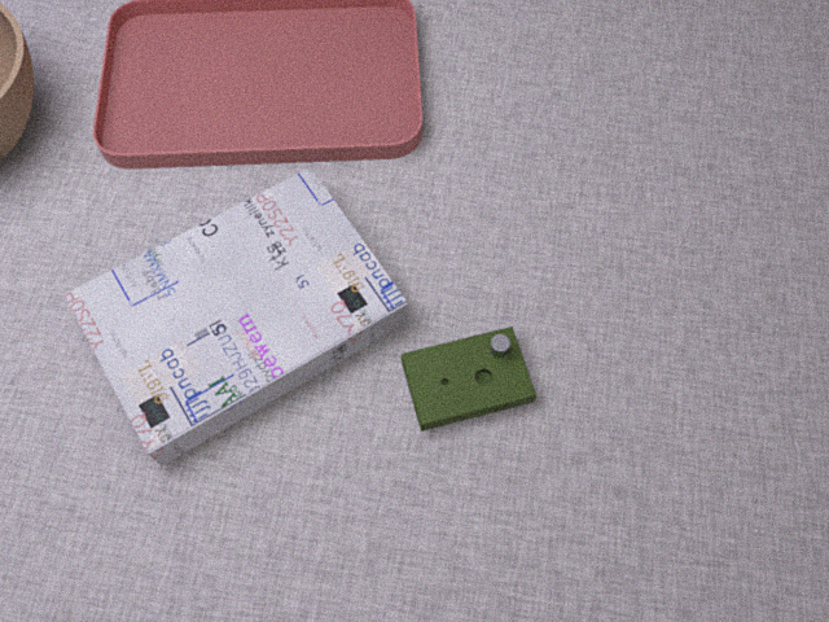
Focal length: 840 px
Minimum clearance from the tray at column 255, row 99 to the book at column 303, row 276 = 2.4 cm
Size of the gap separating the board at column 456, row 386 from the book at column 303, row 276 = 2.0 cm
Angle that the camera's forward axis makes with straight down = 26 degrees
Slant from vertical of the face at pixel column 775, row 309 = 90 degrees
